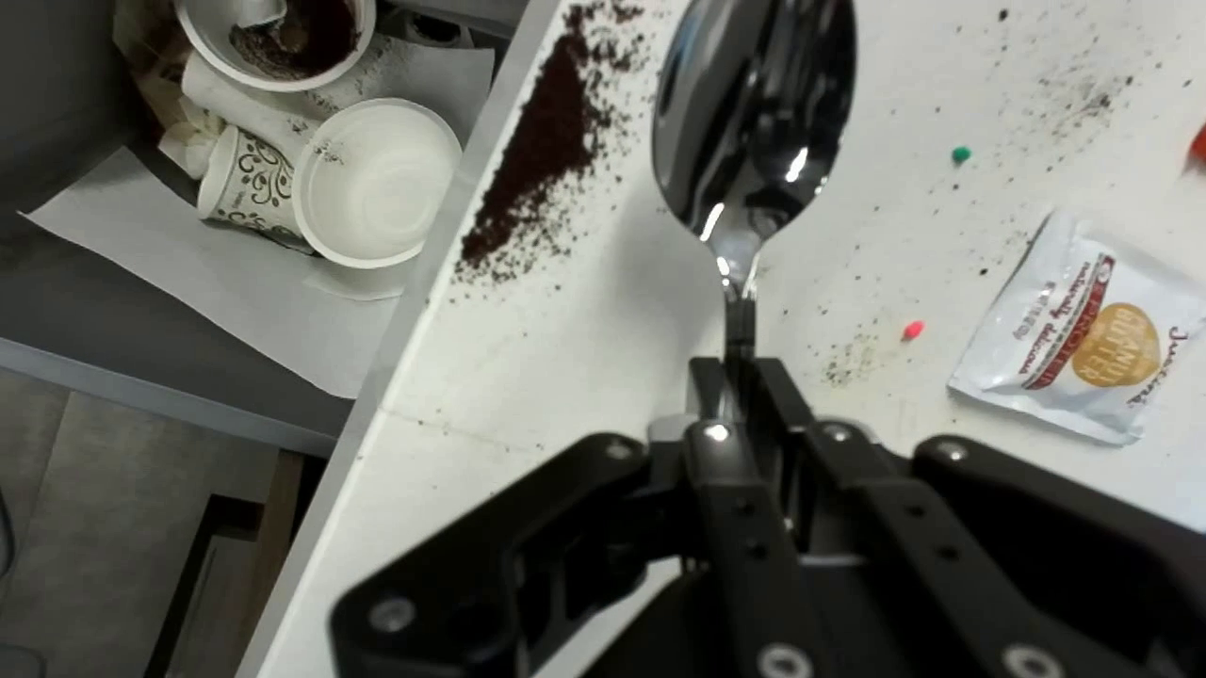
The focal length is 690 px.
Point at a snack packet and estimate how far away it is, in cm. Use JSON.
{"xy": [1090, 326], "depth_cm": 24.2}
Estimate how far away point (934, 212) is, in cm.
21.7
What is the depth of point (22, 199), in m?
0.487
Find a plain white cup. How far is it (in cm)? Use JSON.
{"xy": [379, 158], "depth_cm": 62.7}
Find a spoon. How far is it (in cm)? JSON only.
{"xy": [756, 88], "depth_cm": 14.2}
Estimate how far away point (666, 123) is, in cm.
15.0
